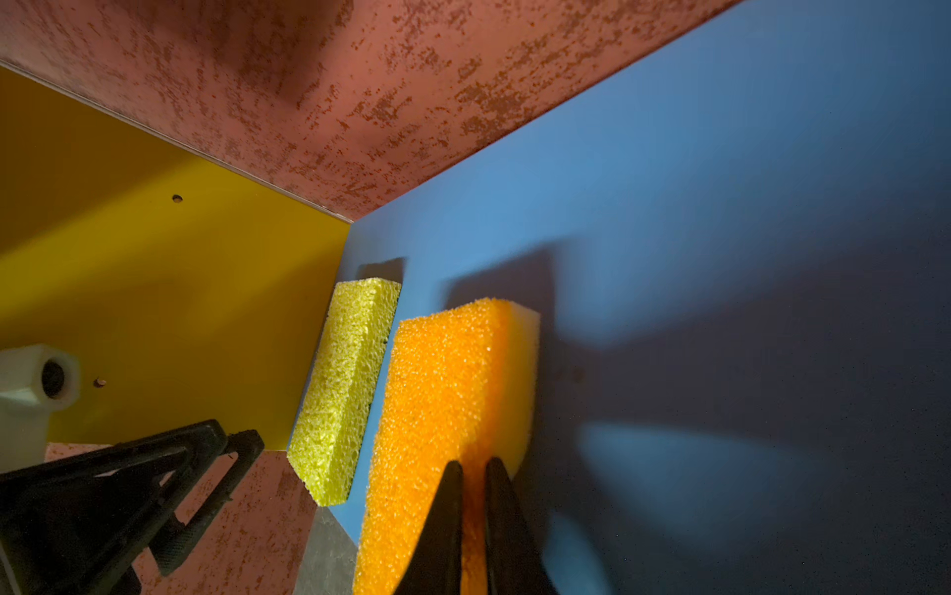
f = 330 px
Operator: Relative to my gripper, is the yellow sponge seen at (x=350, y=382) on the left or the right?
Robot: left
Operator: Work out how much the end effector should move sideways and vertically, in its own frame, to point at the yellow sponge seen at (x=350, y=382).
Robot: left: 6.9 cm, down: 4.0 cm
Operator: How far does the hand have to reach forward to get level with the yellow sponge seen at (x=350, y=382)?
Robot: 8.6 cm
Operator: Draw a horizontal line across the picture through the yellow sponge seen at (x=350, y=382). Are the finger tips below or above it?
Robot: below
